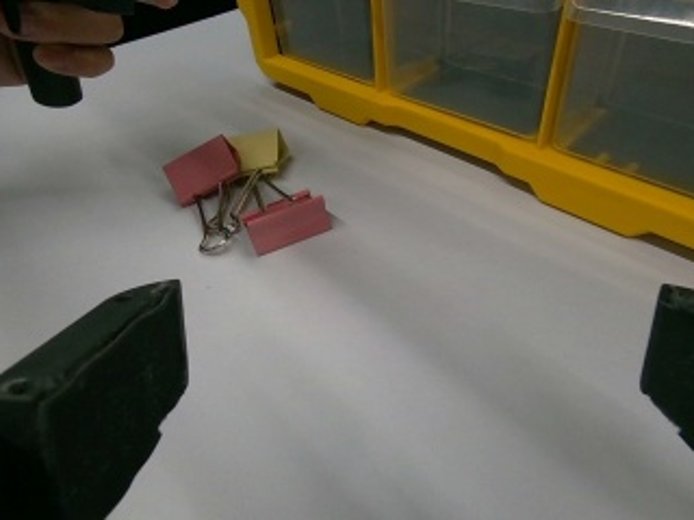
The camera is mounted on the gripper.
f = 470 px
How far should the jaws open to grab the pink clip located at (x=293, y=219) (mm)?
24

How long is the pink clip located at (x=293, y=219) at its longest point (mm)?
40

Depth of the yellow organizer located at (x=643, y=102) from the viewer (mm)?
206

Tell me how far it is between the pink clip located at (x=293, y=219) and the yellow organizer located at (x=643, y=102). [mm]
171

